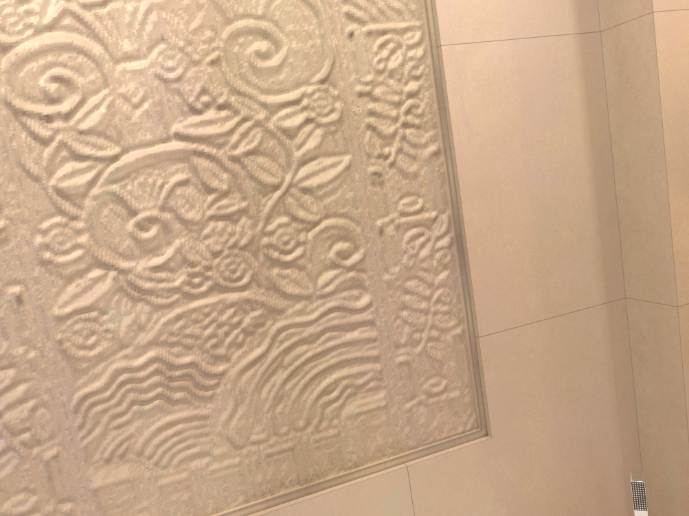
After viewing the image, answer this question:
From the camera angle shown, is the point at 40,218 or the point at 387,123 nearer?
the point at 40,218

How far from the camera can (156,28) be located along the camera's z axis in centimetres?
111

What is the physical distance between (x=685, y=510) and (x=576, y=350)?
1.51 ft

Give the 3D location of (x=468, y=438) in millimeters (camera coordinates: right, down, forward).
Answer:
(285, 413, 1395)

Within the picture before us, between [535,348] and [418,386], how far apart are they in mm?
299

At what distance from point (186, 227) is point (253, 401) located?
0.37m

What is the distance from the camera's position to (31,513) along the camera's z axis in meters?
1.11

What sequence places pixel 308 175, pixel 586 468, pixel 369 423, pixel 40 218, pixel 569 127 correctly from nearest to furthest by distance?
1. pixel 40 218
2. pixel 308 175
3. pixel 369 423
4. pixel 569 127
5. pixel 586 468

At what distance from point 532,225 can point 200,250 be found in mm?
741

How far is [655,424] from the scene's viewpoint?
149 cm

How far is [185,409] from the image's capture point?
1188 millimetres

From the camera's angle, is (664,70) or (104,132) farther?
(664,70)

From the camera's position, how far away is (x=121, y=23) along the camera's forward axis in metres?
1.10

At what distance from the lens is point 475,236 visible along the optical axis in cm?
135

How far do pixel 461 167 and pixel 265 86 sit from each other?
1.48ft

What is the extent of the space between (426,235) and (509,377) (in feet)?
1.27

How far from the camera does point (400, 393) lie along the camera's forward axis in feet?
4.40

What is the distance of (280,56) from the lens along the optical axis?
1.20 m

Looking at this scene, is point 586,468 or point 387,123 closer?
point 387,123

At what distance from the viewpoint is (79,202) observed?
1096mm

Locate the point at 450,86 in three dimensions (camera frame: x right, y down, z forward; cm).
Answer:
(23, -37, 130)

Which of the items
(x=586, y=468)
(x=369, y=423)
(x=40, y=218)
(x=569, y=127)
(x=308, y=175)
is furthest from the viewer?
(x=586, y=468)

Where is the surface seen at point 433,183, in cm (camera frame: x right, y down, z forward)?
(19, -16, 133)
